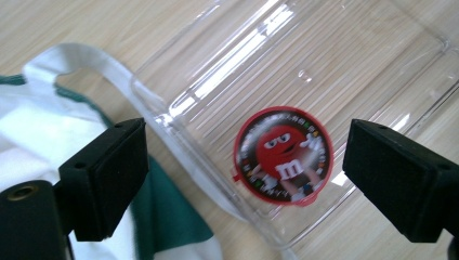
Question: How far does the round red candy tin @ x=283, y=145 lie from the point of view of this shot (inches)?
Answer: It's roughly 5.9 in from the lens.

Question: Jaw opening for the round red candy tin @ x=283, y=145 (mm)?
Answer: My estimate is 63 mm.

